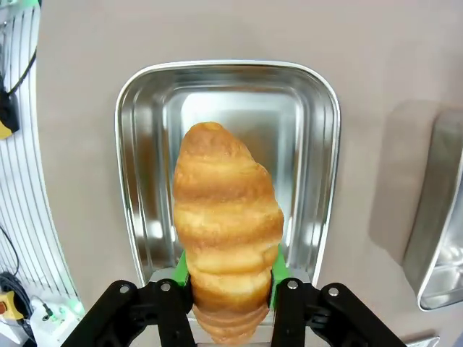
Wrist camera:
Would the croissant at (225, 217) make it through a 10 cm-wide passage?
Yes.
